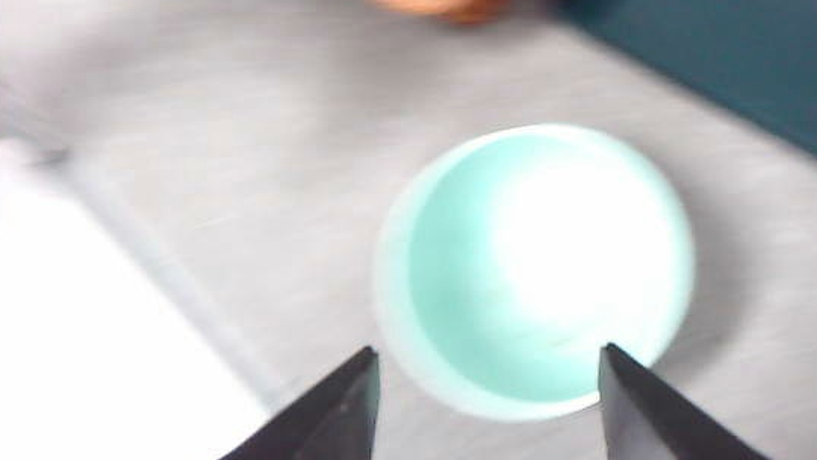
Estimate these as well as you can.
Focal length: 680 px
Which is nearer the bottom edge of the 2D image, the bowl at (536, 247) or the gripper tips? The gripper tips
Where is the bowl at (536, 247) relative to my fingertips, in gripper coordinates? 2.4 cm to the right, 6.8 cm down, 19.8 cm forward
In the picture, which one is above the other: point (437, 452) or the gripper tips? The gripper tips
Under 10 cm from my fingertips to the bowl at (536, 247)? No
